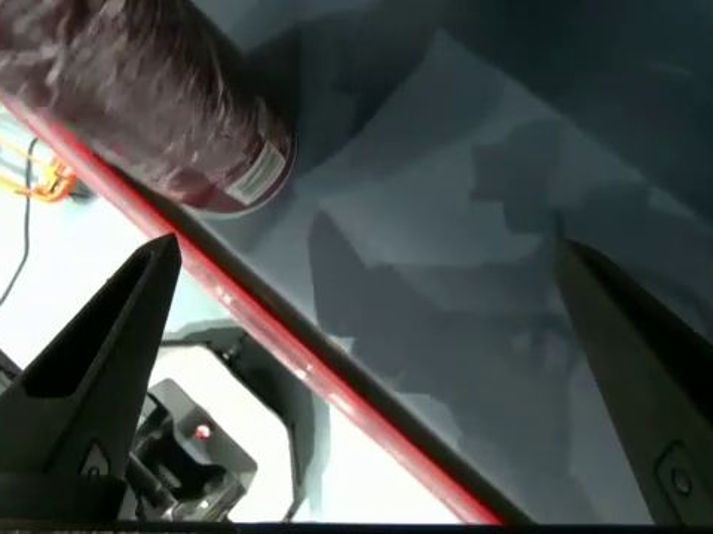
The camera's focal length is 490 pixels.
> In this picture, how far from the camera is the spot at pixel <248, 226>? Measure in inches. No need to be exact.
9in
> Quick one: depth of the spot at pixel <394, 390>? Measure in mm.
223mm
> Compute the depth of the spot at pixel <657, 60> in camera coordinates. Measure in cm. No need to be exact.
23cm
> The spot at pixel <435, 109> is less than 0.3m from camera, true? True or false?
true
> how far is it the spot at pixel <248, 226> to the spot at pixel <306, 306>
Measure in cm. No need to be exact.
5cm
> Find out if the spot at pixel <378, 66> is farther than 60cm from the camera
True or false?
false
